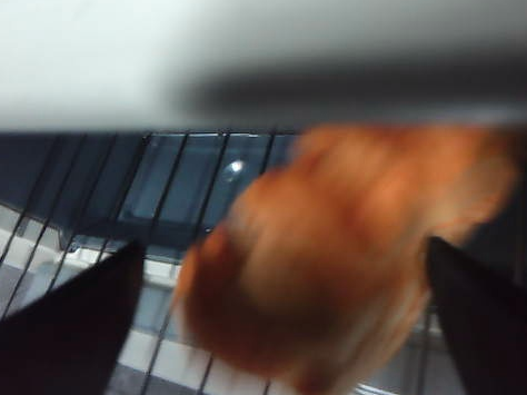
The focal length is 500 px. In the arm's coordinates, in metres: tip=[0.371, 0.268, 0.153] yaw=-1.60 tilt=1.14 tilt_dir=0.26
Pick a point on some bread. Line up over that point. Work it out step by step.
Bread: at (344, 247)
Where the gripper would land: (288, 255)
Gap right in the image ≈ 0.016 m
Gap up in the image ≈ -0.003 m
Image right, in the arm's axes = (cos(yaw), sin(yaw)) = (cos(-1.60), sin(-1.60)) = (-0.029, -1.000)
Image up, in the arm's axes = (-sin(yaw), cos(yaw)) = (1.000, -0.029)
Move = gap right * image right + gap up * image up = 0.016 * (-0.029, -1.000) + (-0.003) * (1.000, -0.029) = (-0.003, -0.016) m
Goal = tip + move = (0.371, 0.268) + (-0.003, -0.016) = (0.368, 0.252) m
Length of the move = sqrt((-0.003)^2 + (-0.016)^2) = 0.016 m
Already lined up (within 0.02 m)? 0.016 < 0.02, so yes
